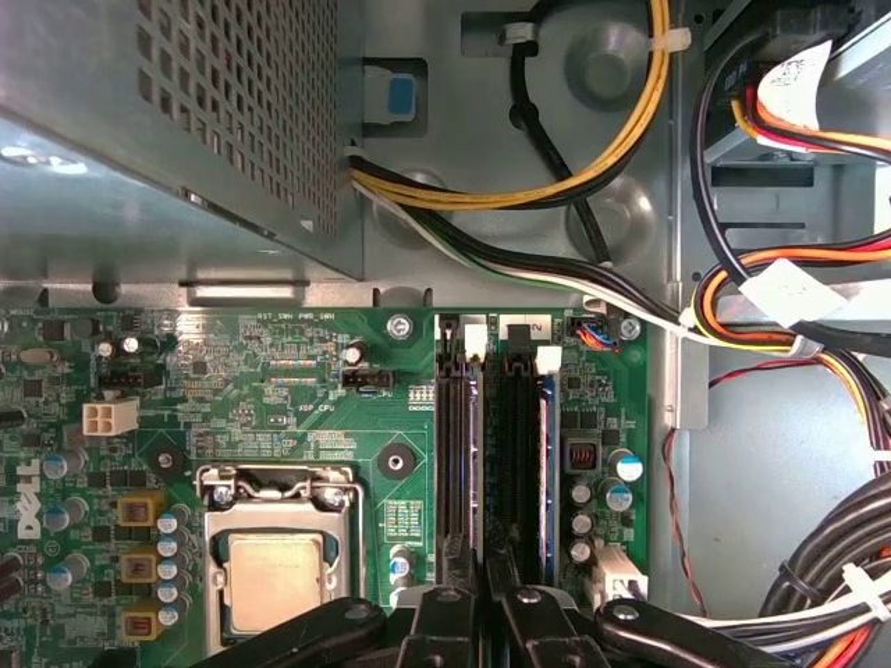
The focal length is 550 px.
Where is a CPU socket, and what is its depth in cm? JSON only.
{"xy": [280, 522], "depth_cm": 17.3}
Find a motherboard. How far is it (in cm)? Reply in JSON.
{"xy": [220, 472], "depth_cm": 17.5}
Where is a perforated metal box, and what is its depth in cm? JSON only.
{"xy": [174, 131], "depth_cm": 6.0}
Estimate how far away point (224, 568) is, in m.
0.17
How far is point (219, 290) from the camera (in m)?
0.18
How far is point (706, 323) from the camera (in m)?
0.15
